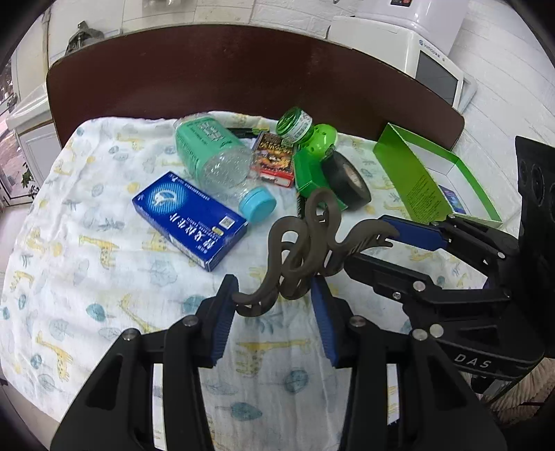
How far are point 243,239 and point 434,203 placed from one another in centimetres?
23.4

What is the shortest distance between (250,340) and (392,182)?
298mm

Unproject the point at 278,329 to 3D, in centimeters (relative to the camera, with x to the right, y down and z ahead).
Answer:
(-0.1, 7.4, 14.0)

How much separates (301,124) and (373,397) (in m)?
0.240

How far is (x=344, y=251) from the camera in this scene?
11.3cm

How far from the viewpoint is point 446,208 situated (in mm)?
195

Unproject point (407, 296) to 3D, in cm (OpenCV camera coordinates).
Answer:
(6.0, 3.3, 8.3)

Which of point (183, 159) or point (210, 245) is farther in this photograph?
point (183, 159)

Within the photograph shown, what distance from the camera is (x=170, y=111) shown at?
9.25 inches

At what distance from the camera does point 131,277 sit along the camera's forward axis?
5.27 inches

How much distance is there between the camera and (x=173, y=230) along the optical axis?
151 mm

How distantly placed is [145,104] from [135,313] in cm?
26.3

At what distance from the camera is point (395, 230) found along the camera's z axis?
13.1 cm

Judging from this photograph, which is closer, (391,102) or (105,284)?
(105,284)

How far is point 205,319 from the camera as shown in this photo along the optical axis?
77mm

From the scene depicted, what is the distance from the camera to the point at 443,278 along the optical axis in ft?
0.677

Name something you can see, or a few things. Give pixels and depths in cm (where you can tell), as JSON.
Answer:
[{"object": "giraffe-print cloth", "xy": [87, 243]}, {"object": "brown hair clip", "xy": [305, 257], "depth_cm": 11.2}]

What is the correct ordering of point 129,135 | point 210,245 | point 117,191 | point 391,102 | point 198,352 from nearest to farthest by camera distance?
point 198,352 < point 210,245 < point 117,191 < point 129,135 < point 391,102
